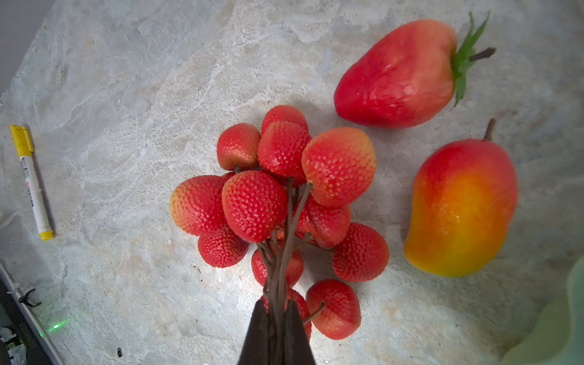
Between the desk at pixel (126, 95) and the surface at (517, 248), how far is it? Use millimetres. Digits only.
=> 371
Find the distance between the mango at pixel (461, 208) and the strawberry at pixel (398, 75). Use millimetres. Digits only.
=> 81
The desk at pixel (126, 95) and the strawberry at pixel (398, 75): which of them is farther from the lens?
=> desk
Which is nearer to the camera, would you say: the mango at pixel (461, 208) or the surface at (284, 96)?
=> mango at pixel (461, 208)
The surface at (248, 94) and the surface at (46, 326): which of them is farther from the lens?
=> surface at (46, 326)
